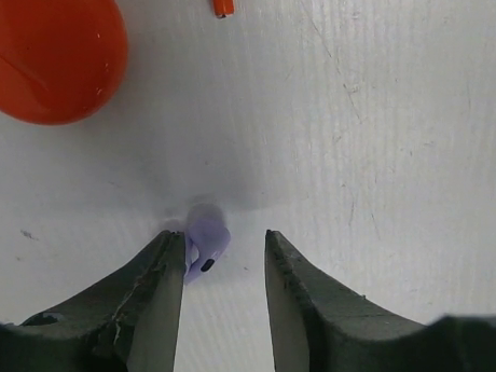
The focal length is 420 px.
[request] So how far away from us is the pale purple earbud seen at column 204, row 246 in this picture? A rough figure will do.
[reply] ~0.16 metres
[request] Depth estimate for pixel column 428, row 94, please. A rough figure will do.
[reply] ~0.15 metres
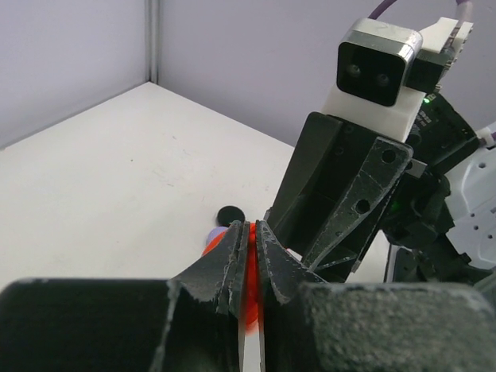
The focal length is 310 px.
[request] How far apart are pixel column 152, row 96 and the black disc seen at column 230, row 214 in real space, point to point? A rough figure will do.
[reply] ~0.43 metres
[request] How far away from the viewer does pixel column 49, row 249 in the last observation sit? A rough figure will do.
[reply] ~0.44 metres
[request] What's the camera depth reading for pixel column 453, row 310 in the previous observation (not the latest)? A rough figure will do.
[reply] ~0.20 metres
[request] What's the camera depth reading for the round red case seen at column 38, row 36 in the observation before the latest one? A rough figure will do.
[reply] ~0.11 metres
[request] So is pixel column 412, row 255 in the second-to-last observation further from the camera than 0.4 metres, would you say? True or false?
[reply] false
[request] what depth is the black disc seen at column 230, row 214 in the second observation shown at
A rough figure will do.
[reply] ~0.54 metres
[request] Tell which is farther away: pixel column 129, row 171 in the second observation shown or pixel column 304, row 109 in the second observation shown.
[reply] pixel column 304, row 109 in the second observation shown
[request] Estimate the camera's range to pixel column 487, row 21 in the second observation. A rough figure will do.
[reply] ~0.52 metres
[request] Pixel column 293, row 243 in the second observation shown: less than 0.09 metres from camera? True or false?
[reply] false
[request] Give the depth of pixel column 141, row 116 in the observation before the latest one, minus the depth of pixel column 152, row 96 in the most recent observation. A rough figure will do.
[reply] -0.65 metres
